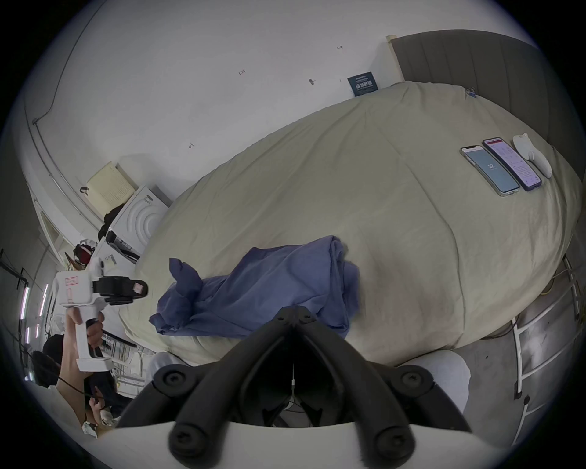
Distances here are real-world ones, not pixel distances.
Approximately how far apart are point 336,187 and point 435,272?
9.43 inches

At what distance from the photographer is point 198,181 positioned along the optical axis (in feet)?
3.869

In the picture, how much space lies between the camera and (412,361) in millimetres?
129

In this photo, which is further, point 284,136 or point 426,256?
point 284,136

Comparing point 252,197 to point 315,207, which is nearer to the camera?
point 315,207

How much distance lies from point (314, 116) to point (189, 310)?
3.138ft

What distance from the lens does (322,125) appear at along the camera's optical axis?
59.9cm

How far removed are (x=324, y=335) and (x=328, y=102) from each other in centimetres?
124.9

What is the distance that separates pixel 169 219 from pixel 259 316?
3.547ft

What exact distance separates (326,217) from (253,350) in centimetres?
26.1

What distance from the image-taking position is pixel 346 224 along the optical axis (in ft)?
0.883

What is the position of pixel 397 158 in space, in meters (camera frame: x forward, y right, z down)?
(0.299, 0.219, -0.161)

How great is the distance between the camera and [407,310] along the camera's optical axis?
15.5 cm

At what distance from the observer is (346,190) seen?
0.315 m

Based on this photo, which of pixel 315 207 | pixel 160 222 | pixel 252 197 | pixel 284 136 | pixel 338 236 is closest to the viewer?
pixel 338 236

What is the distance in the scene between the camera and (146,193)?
1.176 m

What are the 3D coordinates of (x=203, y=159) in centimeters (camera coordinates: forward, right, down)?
(119.2, -72.3, -60.6)

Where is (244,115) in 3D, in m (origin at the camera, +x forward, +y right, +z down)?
(0.962, -0.330, -0.808)

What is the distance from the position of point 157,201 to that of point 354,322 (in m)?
1.776

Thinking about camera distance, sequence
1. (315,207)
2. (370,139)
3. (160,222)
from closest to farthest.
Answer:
(315,207) → (370,139) → (160,222)

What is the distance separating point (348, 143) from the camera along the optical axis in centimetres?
41.6

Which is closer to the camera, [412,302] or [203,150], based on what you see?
[412,302]

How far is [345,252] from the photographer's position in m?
0.241
